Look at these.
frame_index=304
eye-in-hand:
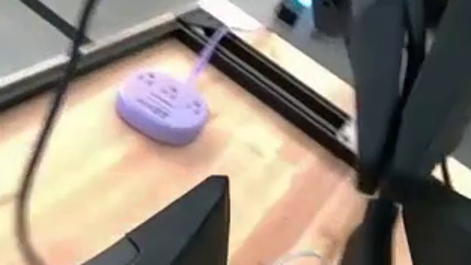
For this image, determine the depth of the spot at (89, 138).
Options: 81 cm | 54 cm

54 cm

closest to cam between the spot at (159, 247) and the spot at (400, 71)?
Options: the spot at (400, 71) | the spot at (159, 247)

the spot at (159, 247)

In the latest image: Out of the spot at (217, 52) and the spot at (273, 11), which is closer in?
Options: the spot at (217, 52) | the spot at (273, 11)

the spot at (217, 52)

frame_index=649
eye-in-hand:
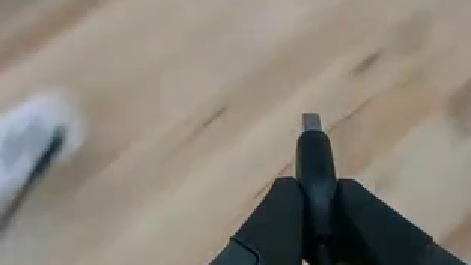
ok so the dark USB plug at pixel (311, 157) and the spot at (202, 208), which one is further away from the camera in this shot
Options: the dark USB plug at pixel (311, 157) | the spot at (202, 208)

the spot at (202, 208)

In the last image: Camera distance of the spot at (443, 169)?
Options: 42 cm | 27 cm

42 cm

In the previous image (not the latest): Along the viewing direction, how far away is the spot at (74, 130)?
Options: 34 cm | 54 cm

54 cm

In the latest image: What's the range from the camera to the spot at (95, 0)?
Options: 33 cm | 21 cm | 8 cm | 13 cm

33 cm

